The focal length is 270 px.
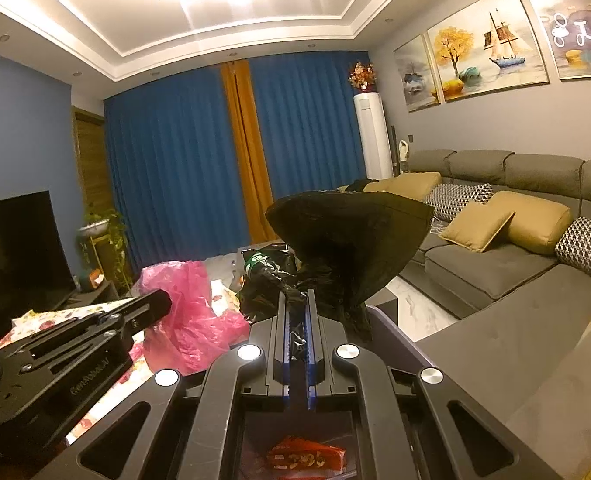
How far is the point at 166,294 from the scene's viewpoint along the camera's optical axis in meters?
0.16

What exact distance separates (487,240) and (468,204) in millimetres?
399

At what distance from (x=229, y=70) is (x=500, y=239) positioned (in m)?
3.33

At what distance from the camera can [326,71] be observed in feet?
9.89

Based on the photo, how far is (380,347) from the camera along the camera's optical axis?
32.7cm

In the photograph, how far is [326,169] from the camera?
3.30 metres

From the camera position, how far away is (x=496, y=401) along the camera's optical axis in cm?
41.9

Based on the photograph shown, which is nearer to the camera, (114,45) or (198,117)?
(114,45)

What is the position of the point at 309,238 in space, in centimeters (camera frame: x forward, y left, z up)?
(14.8, -0.8, 0.1)

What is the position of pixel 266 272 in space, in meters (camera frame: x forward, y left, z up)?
(0.138, 0.015, -0.017)

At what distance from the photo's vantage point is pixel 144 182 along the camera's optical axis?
2.93 metres

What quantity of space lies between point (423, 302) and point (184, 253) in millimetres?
2768

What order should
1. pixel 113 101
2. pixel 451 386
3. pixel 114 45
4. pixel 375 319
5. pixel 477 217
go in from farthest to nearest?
pixel 113 101 → pixel 114 45 → pixel 477 217 → pixel 375 319 → pixel 451 386

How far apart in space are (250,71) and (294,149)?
1.17 m

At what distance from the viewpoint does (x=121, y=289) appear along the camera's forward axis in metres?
2.12

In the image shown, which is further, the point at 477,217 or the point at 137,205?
the point at 137,205

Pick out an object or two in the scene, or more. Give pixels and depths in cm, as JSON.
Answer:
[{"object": "red wrapper", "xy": [305, 460], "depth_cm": 31.7}, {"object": "pink bag", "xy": [192, 320], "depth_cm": 18.3}, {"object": "black plastic bag", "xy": [354, 246], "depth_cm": 14.4}]

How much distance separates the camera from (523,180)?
1275 mm
